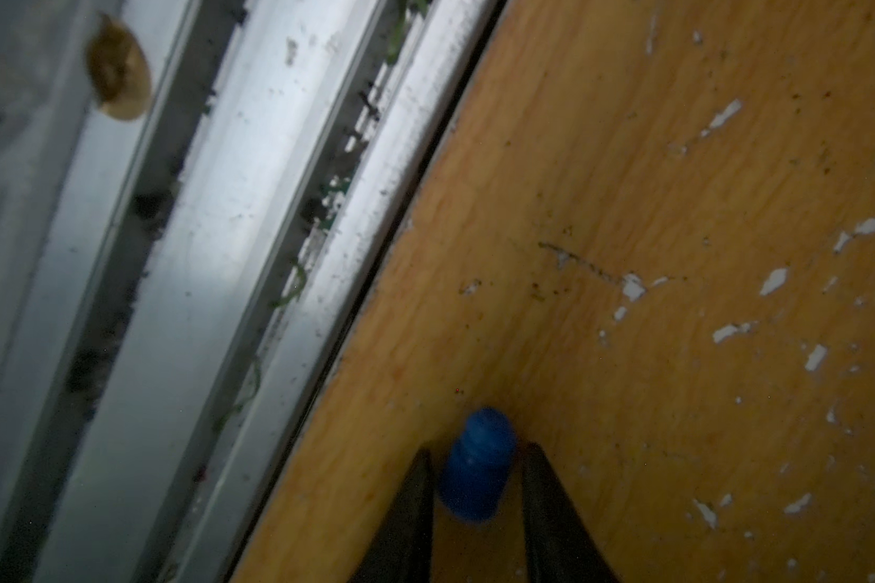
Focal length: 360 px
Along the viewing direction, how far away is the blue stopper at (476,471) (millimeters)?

88 millimeters

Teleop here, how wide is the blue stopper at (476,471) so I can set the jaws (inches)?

0.6 inches

